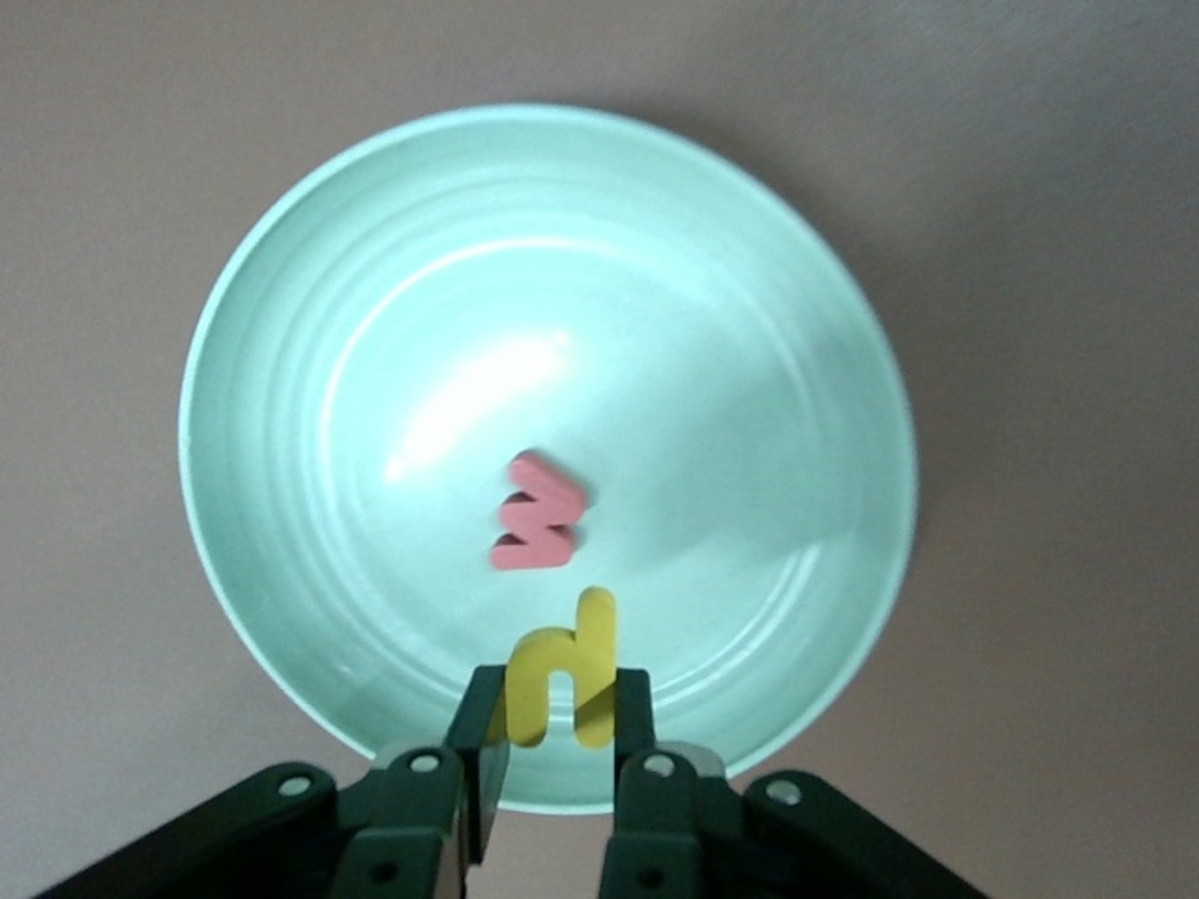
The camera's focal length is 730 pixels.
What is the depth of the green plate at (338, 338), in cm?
19.2
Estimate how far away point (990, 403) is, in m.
0.20
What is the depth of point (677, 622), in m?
0.22
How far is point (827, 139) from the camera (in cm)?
18.6
